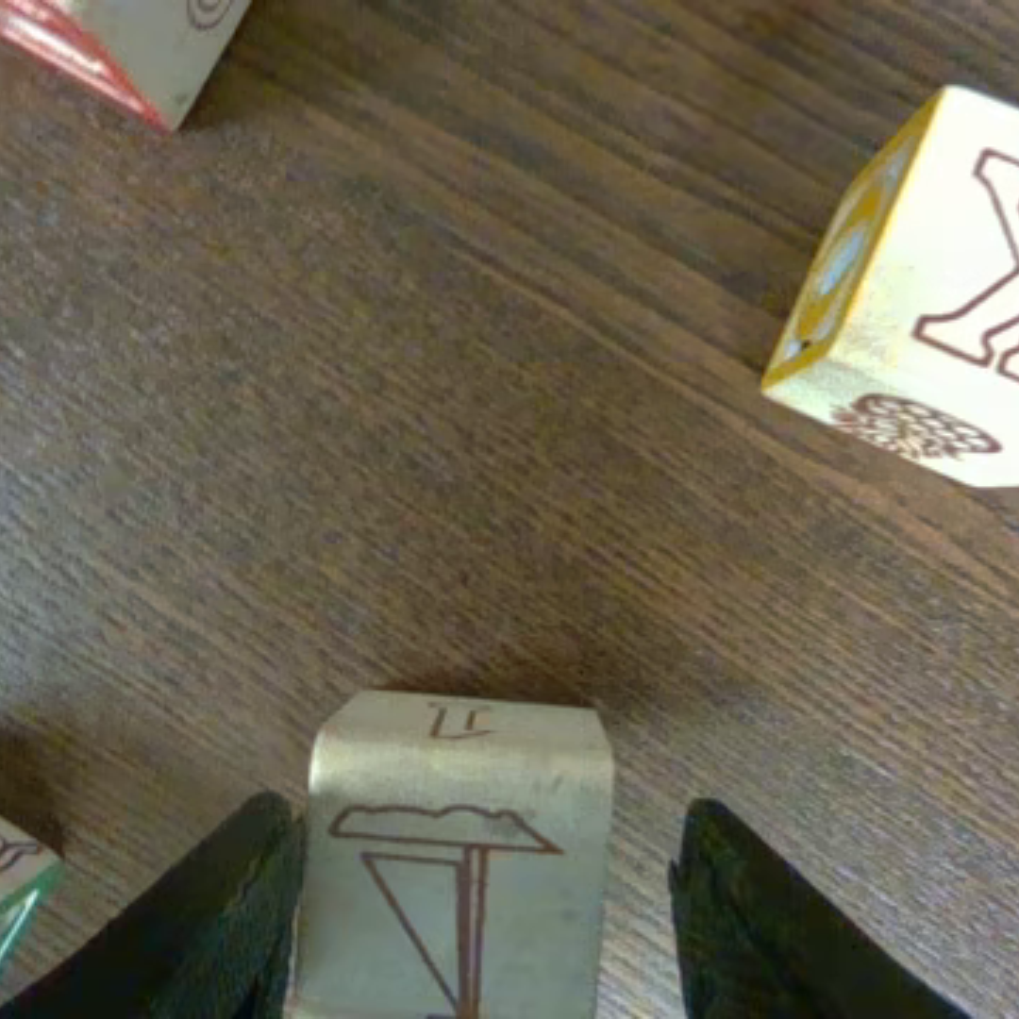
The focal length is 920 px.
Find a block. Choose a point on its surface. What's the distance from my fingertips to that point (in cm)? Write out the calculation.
Where the fingertips would meet: pixel (479, 844), depth ≈ 9.5 cm
Block: pixel (462, 782), depth ≈ 9.2 cm
Forward = object depth - fingertip depth = 9.2 - 9.5 = -0.3 cm
Right of the fingertips ≈ -0.2 cm
Down from the fingertips ≈ -0.7 cm
Total distance = √(forward² + right² + down²) = √((-0.3)² + (-0.2)² + (-0.7)²) = 0.8 cm
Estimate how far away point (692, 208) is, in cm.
12.6
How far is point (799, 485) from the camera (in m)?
0.123
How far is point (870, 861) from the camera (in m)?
0.121
